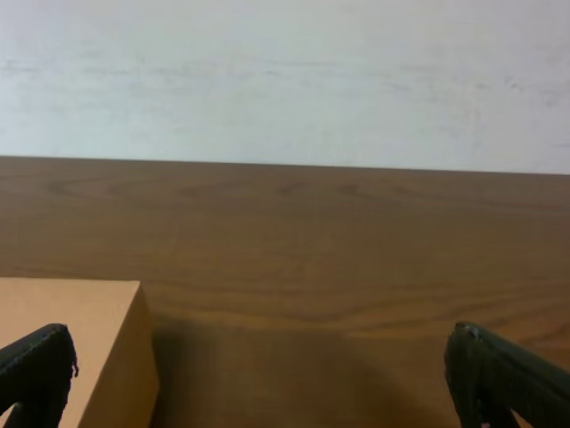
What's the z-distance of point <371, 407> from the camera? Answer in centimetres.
26.8cm
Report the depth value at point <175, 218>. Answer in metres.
0.466m
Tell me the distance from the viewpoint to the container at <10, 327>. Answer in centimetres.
18.9cm
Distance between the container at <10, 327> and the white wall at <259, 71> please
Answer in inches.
18.1in
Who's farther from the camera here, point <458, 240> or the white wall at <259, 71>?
the white wall at <259, 71>
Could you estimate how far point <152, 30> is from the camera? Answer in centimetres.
52.4cm
